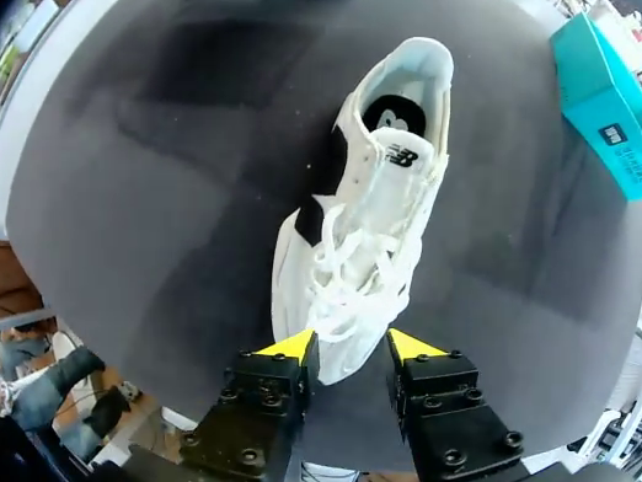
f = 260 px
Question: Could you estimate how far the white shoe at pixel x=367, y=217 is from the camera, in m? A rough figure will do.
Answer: 0.15 metres

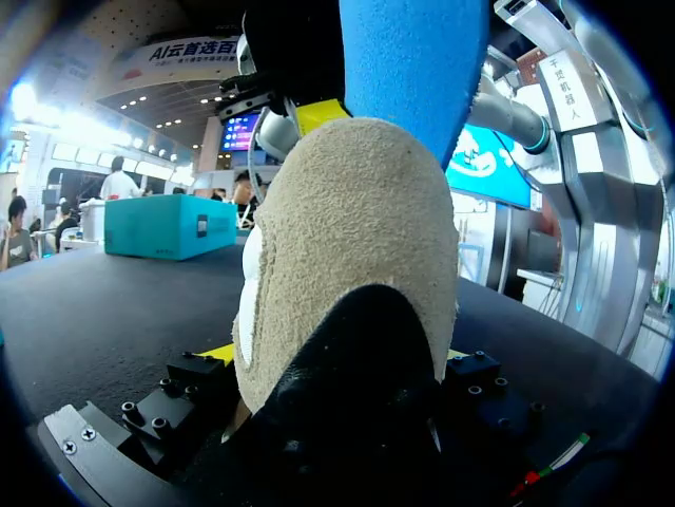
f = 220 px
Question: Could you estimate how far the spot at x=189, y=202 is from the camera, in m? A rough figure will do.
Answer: 0.40 metres

